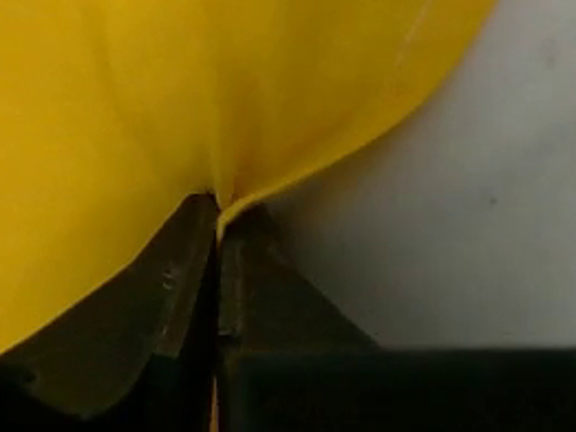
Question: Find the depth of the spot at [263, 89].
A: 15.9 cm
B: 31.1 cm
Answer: A

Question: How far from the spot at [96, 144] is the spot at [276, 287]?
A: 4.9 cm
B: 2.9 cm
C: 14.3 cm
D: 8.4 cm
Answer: D

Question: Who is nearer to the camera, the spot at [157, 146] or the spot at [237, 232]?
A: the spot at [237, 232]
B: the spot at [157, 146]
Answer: A

